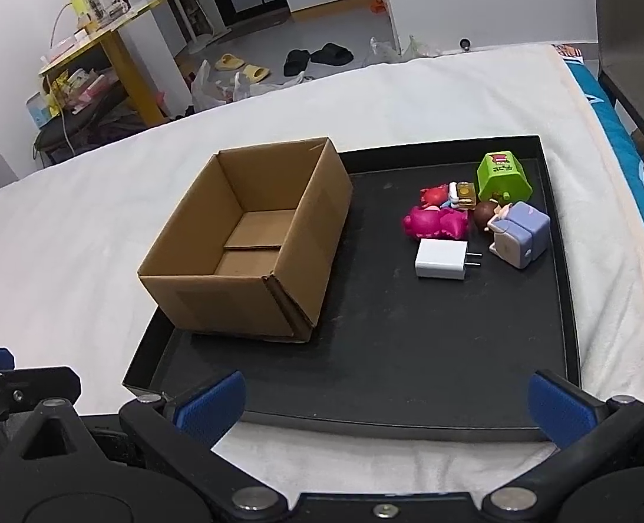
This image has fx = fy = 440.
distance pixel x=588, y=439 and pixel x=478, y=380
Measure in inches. 11 in
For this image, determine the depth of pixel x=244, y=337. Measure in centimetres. 42 cm
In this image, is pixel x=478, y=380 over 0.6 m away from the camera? no
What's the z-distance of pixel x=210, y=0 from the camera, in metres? 2.87 m
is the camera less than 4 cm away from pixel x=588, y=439 no
